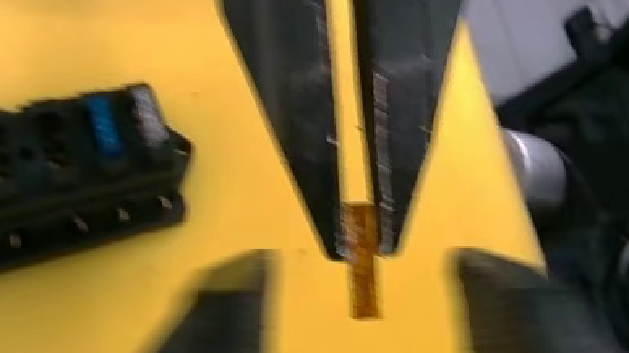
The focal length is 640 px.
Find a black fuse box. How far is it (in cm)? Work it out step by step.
Position in the image: (8, 183)
Endpoints: (0, 110), (26, 260)
Apparent size = sqrt((26 - 0)^2 + (260 - 110)^2) = 152 px
Real size: about 4.6 cm
Depth = focal length * real size / apparent size = 640 * 4.6 / 152 = 19.4 cm
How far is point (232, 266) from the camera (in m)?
0.093
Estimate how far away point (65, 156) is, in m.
0.191
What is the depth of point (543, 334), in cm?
6.9
